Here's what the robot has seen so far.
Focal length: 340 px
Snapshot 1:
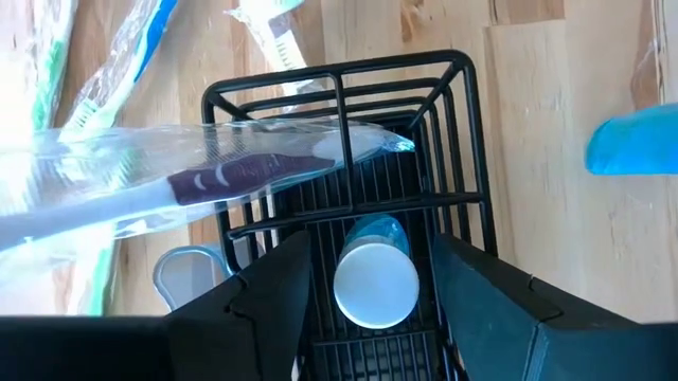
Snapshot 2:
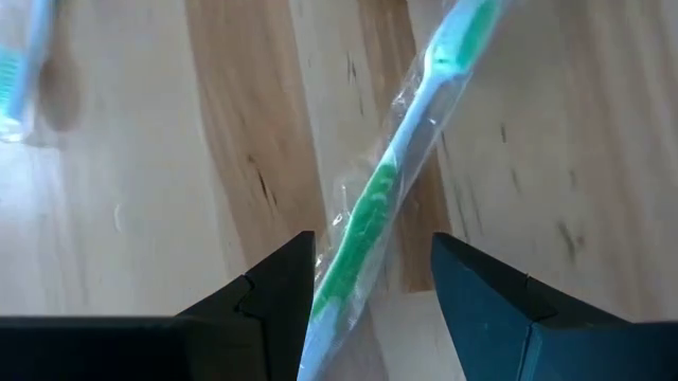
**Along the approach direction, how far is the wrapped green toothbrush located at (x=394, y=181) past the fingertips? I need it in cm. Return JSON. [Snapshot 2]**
{"value_cm": 2.1}

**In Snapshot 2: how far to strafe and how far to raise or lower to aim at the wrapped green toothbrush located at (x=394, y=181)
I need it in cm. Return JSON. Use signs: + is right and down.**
{"right_cm": 0.9, "down_cm": -1.7}

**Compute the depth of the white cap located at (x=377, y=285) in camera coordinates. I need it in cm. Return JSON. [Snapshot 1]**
{"value_cm": 7.8}

